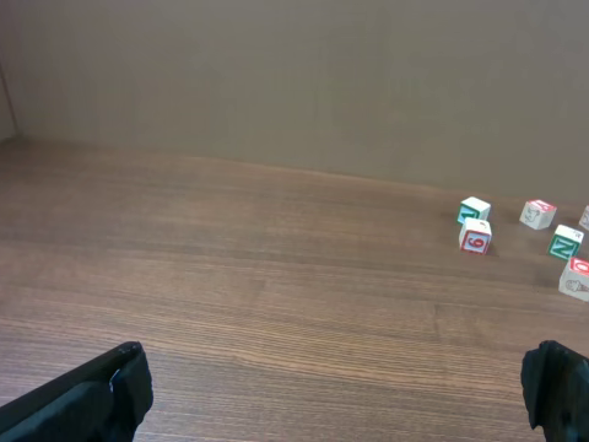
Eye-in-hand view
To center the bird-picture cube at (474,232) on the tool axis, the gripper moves 15.0 cm right and 14.2 cm down.
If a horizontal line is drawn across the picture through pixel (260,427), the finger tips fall above it.
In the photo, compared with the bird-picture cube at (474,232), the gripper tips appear lower.
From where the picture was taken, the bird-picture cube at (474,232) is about 46.1 cm away.
